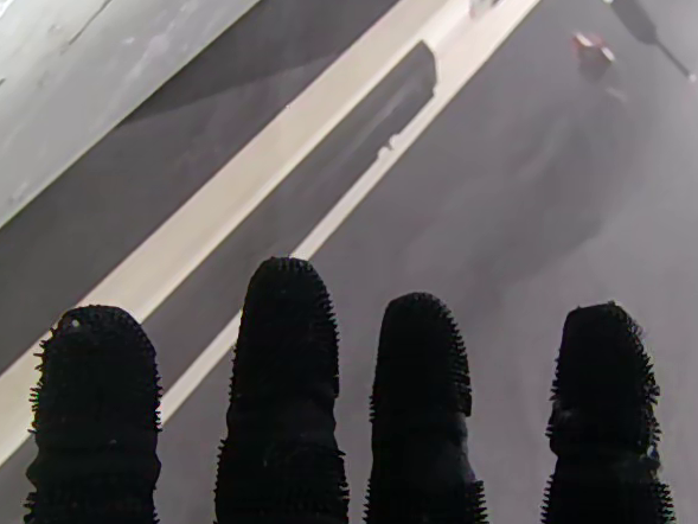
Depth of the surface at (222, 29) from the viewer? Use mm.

570 mm.

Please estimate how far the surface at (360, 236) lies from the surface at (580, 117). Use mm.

310 mm.

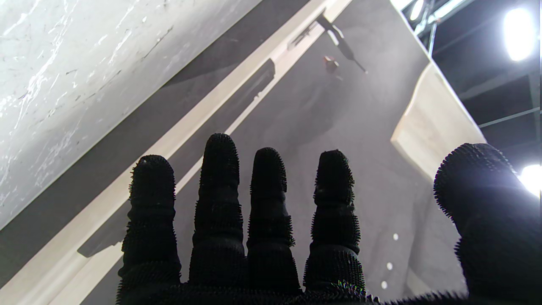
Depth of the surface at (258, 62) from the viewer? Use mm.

631 mm.

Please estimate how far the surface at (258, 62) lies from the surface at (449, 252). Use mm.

940 mm.

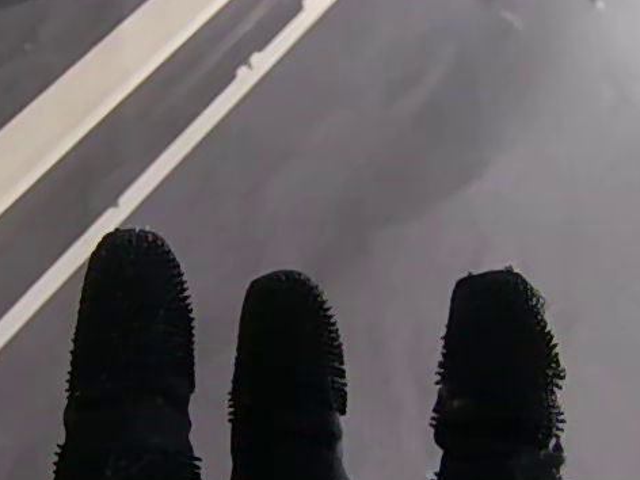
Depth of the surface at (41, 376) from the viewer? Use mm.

478 mm.

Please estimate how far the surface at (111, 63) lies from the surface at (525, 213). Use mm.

414 mm.

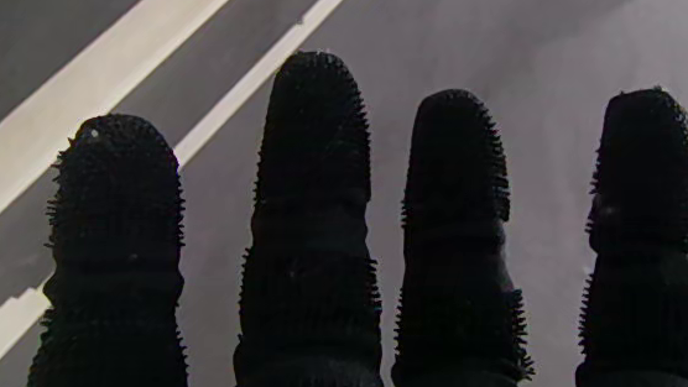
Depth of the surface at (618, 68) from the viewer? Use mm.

639 mm.

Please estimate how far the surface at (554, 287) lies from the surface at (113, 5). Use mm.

431 mm.

